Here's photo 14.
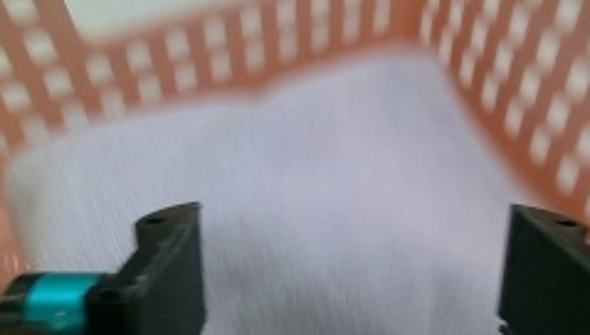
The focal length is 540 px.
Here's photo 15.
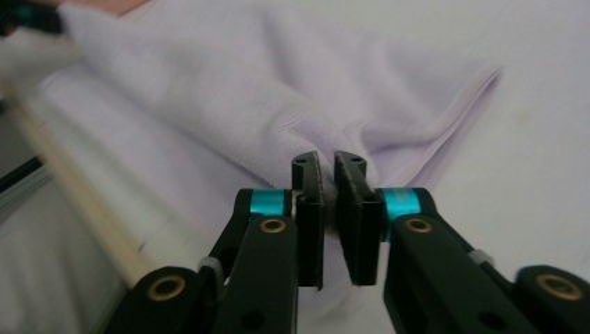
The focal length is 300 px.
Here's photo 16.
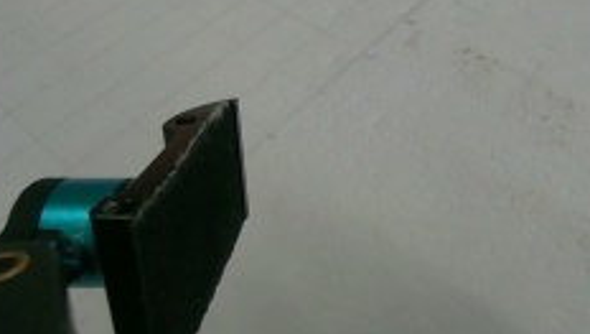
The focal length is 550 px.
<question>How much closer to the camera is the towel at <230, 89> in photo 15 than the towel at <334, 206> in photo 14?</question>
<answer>57 millimeters</answer>
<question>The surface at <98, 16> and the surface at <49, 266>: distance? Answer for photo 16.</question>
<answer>184 millimeters</answer>
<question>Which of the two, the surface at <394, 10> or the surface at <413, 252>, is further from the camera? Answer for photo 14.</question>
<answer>The surface at <394, 10></answer>
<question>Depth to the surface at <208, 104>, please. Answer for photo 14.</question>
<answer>287 millimeters</answer>
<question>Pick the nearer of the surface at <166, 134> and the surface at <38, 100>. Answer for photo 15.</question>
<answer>The surface at <166, 134></answer>
